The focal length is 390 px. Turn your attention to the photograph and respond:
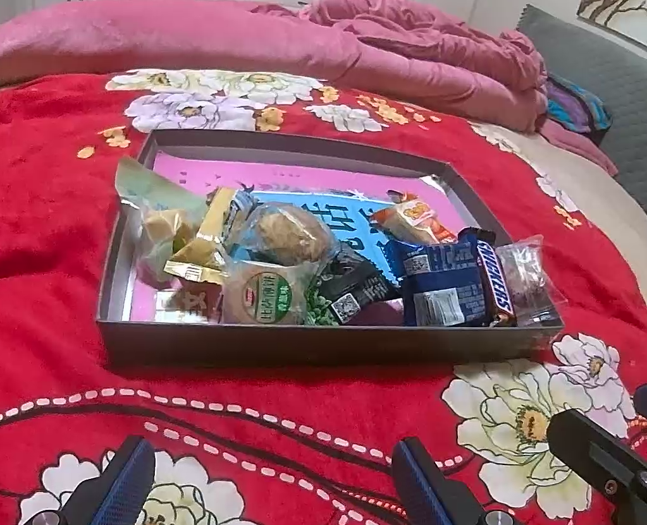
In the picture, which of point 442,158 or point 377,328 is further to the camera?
point 442,158

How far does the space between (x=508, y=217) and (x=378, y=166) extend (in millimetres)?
155

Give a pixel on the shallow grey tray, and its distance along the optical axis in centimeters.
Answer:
(322, 349), 19.5 centimeters

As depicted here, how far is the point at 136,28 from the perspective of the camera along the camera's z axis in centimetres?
52.3

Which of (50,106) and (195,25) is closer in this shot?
(50,106)

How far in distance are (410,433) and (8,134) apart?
48.0cm

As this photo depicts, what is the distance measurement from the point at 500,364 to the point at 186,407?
20.3cm

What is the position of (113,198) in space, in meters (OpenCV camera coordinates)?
(-0.157, -0.056, 0.266)

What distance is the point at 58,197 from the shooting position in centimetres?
25.4

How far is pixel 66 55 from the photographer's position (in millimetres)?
485

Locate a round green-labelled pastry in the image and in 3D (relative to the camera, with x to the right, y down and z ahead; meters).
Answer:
(266, 298), at (-0.029, 0.018, 0.195)

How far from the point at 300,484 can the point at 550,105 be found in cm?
162.1

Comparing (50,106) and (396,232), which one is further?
(50,106)

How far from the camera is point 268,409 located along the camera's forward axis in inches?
6.98

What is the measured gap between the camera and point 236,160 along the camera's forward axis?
34.8 cm

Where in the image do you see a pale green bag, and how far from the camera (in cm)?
(152, 203), 23.9 cm

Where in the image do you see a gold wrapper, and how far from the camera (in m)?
(203, 241), 0.211 m

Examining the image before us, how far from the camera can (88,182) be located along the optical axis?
0.28 metres

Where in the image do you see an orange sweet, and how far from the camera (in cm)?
(413, 219), 30.1 cm

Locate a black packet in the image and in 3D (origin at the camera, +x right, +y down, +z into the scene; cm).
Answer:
(350, 292), at (1.5, 1.6, 21.7)

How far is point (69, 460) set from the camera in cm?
12.1

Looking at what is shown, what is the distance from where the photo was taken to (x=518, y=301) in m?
0.26

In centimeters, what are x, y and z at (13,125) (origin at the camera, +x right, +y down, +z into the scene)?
(-34.9, -18.6, 33.4)
